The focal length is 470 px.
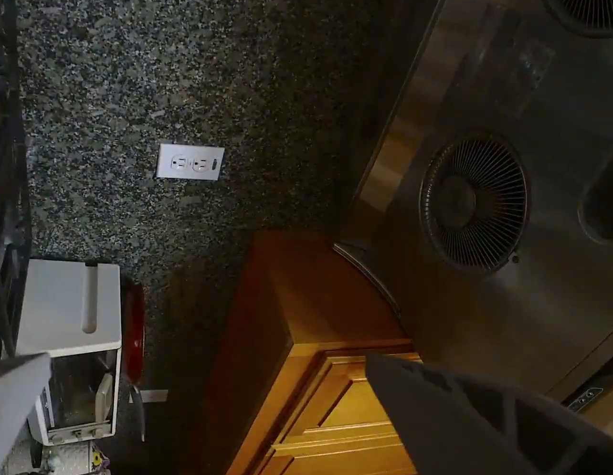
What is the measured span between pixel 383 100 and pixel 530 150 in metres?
0.26

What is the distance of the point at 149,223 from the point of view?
0.85 metres

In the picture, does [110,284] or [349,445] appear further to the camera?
[349,445]

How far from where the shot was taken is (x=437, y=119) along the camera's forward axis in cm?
77.1

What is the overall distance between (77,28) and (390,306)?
2.300 feet

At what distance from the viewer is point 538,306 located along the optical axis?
62.2 centimetres

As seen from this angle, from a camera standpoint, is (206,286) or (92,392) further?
(206,286)

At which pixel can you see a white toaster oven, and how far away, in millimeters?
(71, 347), 705 millimeters

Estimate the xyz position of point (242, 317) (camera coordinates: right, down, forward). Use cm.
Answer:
(-13.0, 17.2, 99.5)

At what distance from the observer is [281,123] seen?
79.2 centimetres

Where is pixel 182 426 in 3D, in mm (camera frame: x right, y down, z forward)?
(-381, 607, 1425)

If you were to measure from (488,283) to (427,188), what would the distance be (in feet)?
0.62

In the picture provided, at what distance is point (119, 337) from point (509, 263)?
2.026ft

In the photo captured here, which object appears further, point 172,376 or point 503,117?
point 172,376

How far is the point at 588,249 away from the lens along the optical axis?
560 mm

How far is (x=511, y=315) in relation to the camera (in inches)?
25.99

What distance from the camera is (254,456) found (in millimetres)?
1060

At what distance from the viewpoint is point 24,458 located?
877 millimetres
